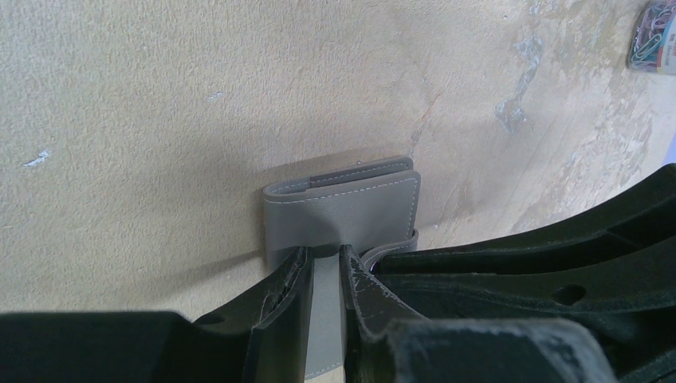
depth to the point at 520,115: 9 inches.
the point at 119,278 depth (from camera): 5 inches.
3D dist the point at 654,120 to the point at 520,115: 10 inches.
